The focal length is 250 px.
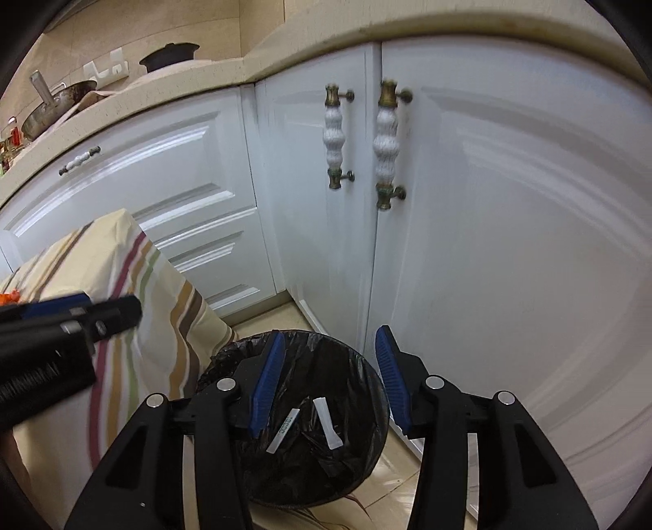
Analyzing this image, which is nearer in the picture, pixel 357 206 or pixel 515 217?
pixel 515 217

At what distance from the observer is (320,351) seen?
377 mm

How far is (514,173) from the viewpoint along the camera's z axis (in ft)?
0.395

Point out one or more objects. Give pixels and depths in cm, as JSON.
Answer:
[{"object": "trash bin", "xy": [363, 367], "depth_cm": 33.5}, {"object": "white cabinets", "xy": [509, 245], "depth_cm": 14.5}]

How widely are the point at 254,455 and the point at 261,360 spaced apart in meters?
0.303

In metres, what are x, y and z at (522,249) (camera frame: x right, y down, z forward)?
(0.134, -0.017, 0.136)

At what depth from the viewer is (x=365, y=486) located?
1.273ft

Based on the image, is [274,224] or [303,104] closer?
[303,104]

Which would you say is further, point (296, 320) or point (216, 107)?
point (296, 320)

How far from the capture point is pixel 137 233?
0.293m

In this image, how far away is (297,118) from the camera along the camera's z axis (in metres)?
0.332

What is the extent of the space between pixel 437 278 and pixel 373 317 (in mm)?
164

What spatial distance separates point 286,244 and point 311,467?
1.669 ft

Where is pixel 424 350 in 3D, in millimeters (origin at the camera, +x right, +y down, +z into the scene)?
(117, 95, 284)

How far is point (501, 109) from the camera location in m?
0.105

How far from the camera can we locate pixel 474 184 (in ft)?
0.503

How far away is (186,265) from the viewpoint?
0.584 metres

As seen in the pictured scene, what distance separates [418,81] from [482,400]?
0.216 meters
